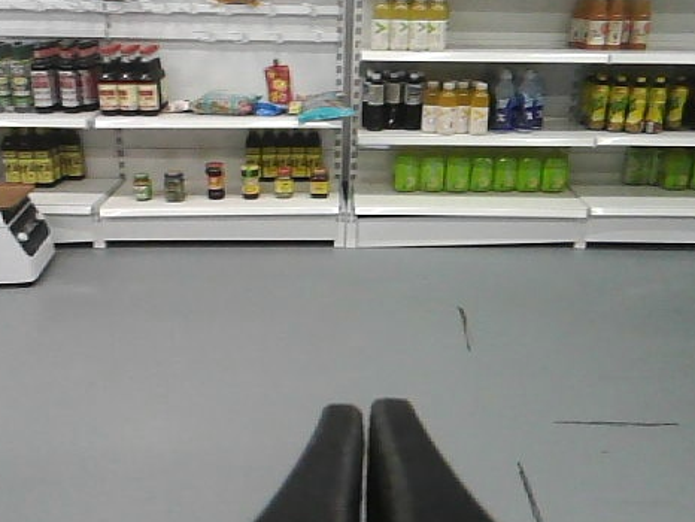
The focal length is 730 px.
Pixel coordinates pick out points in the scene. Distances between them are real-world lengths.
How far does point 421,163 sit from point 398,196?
0.536 feet

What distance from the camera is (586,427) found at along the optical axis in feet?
5.783

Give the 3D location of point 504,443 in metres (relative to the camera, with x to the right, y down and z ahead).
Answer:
(0.362, 0.423, 1.692)

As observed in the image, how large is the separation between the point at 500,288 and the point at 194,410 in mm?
1180

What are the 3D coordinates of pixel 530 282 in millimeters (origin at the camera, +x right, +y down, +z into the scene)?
(646, 78, 2597)

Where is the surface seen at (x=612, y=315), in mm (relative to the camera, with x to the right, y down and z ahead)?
(850, 176, 2357)

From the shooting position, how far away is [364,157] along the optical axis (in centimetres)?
312.5

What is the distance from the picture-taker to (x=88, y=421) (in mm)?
1786

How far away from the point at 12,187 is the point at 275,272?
3.319 feet

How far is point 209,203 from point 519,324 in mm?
1315

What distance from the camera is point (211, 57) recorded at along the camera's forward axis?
115.53 inches

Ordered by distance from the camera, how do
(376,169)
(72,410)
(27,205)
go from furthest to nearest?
(376,169) > (27,205) > (72,410)

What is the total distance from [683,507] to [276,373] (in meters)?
1.035

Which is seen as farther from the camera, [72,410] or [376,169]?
[376,169]

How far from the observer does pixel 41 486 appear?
1.546 meters

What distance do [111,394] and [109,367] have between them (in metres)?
0.148

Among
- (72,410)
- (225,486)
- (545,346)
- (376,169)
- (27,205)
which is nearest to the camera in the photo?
(225,486)

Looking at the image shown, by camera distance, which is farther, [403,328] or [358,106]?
[358,106]

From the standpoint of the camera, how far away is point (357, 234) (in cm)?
285.1

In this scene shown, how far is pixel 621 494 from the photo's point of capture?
1528 mm

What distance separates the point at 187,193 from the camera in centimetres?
300.1

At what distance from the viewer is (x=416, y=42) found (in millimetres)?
2746

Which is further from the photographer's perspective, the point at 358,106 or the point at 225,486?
the point at 358,106
